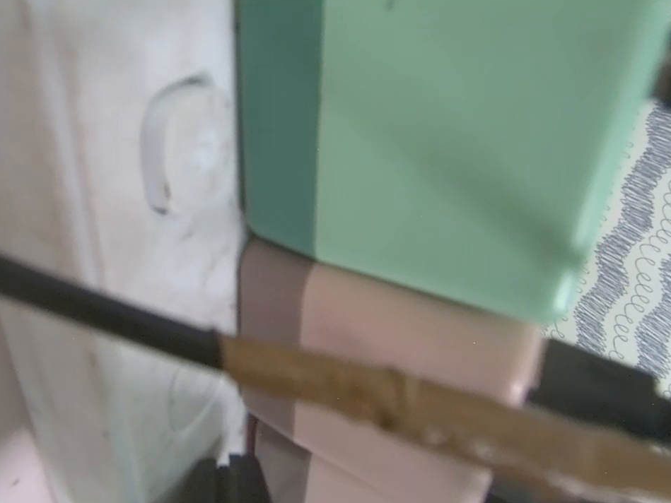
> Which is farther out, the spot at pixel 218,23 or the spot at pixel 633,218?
The spot at pixel 633,218.
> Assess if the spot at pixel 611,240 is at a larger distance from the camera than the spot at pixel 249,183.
Yes.
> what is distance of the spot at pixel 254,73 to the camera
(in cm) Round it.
7 cm.
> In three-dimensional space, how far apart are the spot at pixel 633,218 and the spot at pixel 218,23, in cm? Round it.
61 cm.
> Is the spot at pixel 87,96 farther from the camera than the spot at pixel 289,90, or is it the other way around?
The spot at pixel 289,90.
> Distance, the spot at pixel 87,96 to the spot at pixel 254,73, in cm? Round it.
3 cm.
